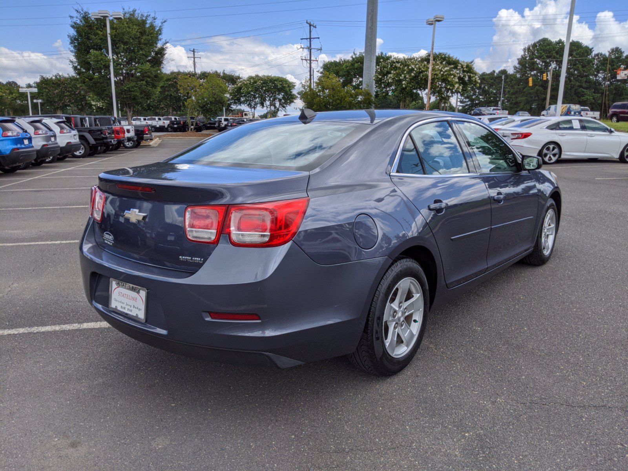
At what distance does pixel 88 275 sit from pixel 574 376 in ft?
9.65

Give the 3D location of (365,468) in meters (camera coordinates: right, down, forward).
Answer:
(0.23, 1.05, 2.29)

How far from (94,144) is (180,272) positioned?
22.3 metres

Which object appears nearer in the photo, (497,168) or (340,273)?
(340,273)

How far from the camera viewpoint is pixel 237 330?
2.40 metres

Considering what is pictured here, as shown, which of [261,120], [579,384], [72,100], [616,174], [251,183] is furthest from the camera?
[72,100]

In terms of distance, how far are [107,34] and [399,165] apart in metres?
34.6

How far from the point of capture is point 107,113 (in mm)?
44062

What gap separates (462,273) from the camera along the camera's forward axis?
3.57 m

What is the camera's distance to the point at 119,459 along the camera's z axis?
2.35m

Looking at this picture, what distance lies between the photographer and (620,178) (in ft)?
42.3

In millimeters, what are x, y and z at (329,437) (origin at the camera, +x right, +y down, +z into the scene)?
(79, 1003, 2521)

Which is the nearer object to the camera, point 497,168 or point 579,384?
point 579,384

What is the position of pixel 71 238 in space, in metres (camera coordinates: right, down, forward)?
(-3.19, 0.04, 6.68)

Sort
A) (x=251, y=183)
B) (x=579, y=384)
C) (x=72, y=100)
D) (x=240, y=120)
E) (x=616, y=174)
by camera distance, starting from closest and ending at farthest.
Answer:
1. (x=251, y=183)
2. (x=579, y=384)
3. (x=616, y=174)
4. (x=240, y=120)
5. (x=72, y=100)

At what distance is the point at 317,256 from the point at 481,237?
1748 mm

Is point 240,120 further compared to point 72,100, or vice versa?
point 72,100

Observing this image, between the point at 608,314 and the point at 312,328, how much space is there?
2.78 m

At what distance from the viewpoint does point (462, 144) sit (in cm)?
383

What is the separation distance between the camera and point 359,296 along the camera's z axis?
104 inches

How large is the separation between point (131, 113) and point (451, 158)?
135ft

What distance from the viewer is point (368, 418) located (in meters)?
2.67

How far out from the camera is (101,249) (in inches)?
115
